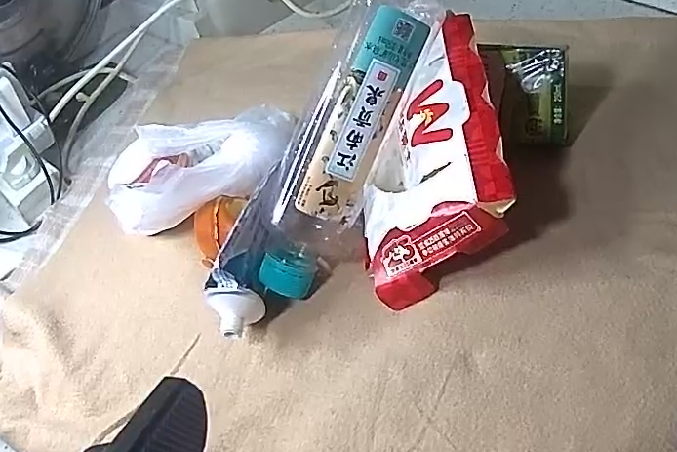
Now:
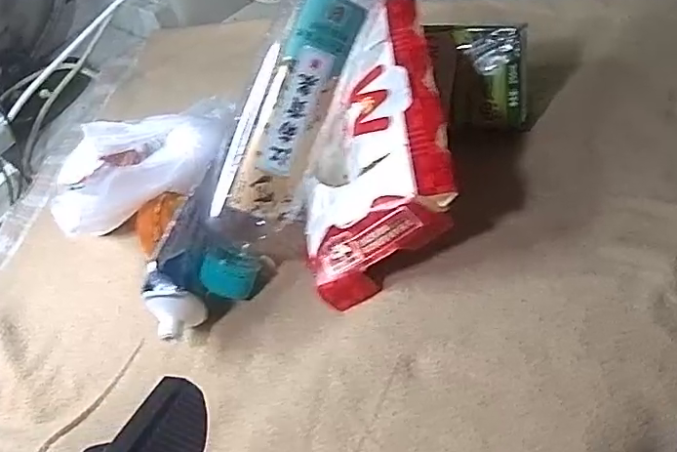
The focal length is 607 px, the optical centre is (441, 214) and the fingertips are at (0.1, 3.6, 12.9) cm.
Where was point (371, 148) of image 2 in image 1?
[432, 157]
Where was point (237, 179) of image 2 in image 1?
[302, 182]
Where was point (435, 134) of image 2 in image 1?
[494, 145]
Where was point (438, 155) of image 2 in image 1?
[497, 165]
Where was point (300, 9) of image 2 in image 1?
[369, 24]
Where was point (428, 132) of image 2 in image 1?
[488, 143]
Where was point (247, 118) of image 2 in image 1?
[312, 126]
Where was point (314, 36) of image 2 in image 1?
[382, 50]
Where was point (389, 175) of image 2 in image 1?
[450, 182]
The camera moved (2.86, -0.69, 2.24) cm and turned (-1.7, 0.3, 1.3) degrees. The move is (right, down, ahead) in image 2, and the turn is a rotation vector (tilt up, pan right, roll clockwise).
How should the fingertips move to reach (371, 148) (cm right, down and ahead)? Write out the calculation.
Match in image 1: (432, 157)
Lens distortion: small
Without the rotation = (432, 157) rotated by (1.7, -0.3, -1.3) degrees = (427, 139)
Shift in x = 427 - 371 = 56 px
Pixels from centre = 427 - 441 = -14 px
Depth = (focal length * move right - pixels from centre * move ahead) / shift = (607 * 2.86 - (-14) * 2.24) / 56 = (1736.02 - (-31.36)) / 56 = 1767.38 / 56 = 31.6 cm
Right of the camera = (x - centre x) * depth / focal length = (371 - 441) * 31.6 / 607 = -3.6 cm
Down from the camera = (y - centre y) * depth / focal length = (148 - 214) * 31.6 / 607 = -3.4 cm
From the fingertips = (right, down, depth) - fingertips = (-3.6, -3.4, 31.6) - (0.1, 3.6, 12.9) = (-3.7, -7.0, 18.7) cm
Between the fingers? no
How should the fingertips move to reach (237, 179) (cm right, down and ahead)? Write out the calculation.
Match in image 1: (302, 182)
Lens distortion: too large to triangulate
Depth by eye ~ 30.5 cm
Right of the camera ~ -10.7 cm
Down from the camera ~ -1.9 cm
From the fingertips = (right, down, depth) - fingertips = (-10.7, -1.9, 30.5) - (0.1, 3.6, 12.9) = (-10.8, -5.5, 17.6) cm
Between the fingers? no
